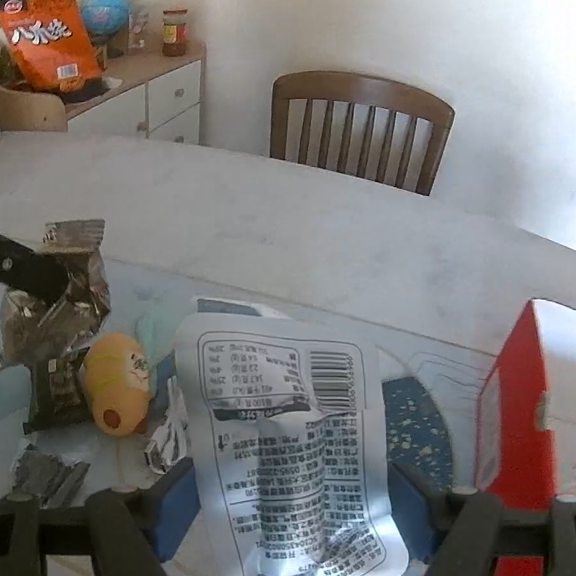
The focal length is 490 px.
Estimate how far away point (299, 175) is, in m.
0.629
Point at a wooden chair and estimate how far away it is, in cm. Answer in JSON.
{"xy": [360, 128], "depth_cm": 112.6}
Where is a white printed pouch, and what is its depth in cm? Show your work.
Position in the image: (289, 431)
Endpoints: (194, 464), (385, 433)
Span in pixels = √((385 - 194)² + (464 - 433)²) = 193 px
Actual span ≈ 5.7 cm
Depth = focal length × actual span / span in pixels = 490 × 5.7 / 193 = 14.5 cm
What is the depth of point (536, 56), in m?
0.892
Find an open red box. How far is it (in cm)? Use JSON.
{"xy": [520, 418], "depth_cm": 27.4}
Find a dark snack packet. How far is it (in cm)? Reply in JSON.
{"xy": [55, 393], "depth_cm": 31.1}
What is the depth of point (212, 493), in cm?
13.6
